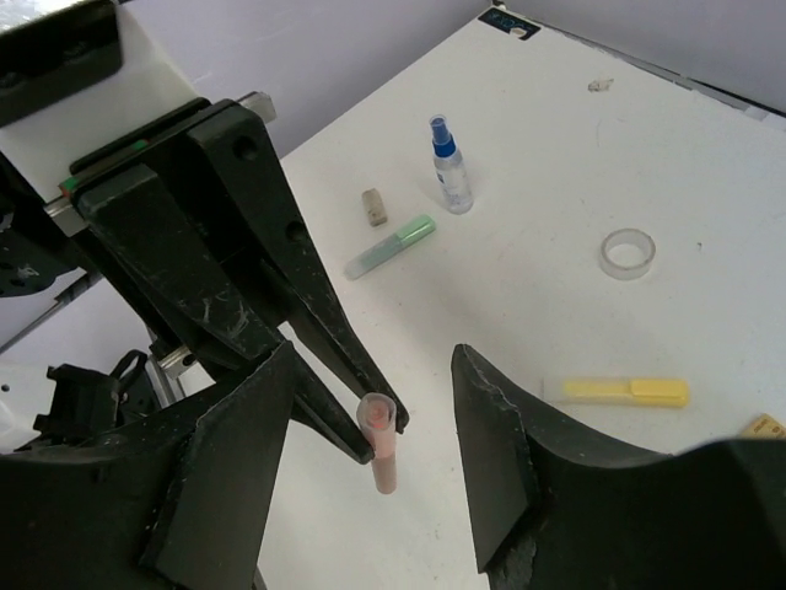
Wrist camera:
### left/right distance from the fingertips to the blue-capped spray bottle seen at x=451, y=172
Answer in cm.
6.7 cm to the right.

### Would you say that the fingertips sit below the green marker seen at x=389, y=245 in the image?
Yes.

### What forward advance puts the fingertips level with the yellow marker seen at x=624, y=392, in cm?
12.2 cm forward.

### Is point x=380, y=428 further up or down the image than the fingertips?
Point x=380, y=428 is further down in the image.

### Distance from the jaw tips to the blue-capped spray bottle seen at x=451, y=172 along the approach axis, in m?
Around 0.358 m to go.

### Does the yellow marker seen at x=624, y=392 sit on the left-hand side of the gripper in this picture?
no

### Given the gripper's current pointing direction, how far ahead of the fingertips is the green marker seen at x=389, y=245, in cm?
Roughly 33.5 cm.

